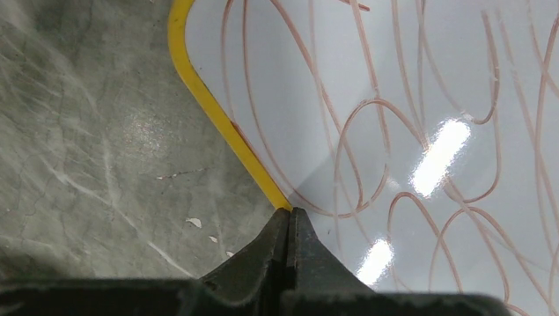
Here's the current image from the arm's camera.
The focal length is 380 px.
Point column 262, row 236 appears at a camera distance of 110 millimetres.
Point column 87, row 113 appears at a camera distance of 152 millimetres.
Point column 555, row 95 appears at a camera distance of 127 millimetres.
